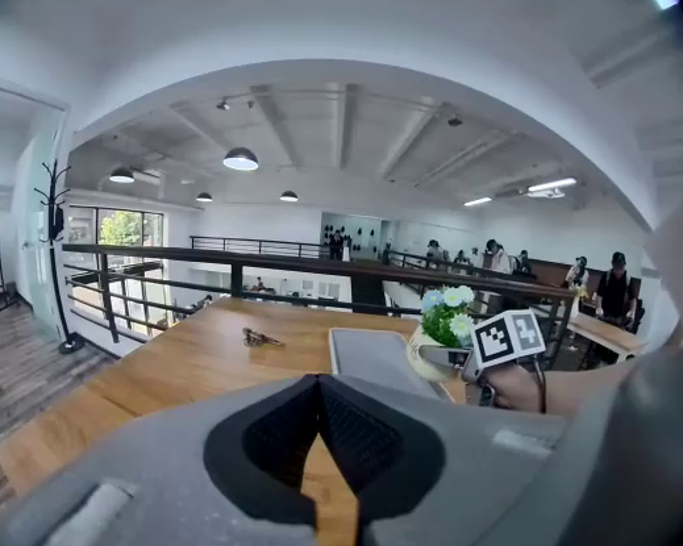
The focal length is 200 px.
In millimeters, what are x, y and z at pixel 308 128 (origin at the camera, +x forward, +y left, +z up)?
(4023, 707, 3405)

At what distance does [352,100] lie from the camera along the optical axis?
306.5cm

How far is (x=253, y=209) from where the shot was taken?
20.401 ft

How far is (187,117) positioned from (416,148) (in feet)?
16.84

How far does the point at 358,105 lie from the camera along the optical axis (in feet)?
10.58

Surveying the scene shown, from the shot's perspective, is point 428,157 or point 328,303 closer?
point 328,303

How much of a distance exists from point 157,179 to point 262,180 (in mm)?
3177

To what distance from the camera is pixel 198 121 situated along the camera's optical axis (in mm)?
2935

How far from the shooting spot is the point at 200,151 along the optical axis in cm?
426.6

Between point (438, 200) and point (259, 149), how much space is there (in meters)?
6.00

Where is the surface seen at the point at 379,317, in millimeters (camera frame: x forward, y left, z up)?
(943, -186, -216)

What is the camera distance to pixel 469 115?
2658 millimetres

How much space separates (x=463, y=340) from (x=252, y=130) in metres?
5.52

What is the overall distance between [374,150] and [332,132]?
1.41 meters

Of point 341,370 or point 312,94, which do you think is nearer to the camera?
point 341,370

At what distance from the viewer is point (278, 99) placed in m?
2.90

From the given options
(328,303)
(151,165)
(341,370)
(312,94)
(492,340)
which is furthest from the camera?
(151,165)

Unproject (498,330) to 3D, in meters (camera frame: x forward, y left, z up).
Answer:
(0.249, -0.232, -0.083)

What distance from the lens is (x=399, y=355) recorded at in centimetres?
60.1

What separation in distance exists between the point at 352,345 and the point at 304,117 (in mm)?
4729

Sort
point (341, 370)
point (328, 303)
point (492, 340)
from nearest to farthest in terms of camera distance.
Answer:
1. point (492, 340)
2. point (341, 370)
3. point (328, 303)

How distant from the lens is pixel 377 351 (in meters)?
0.61
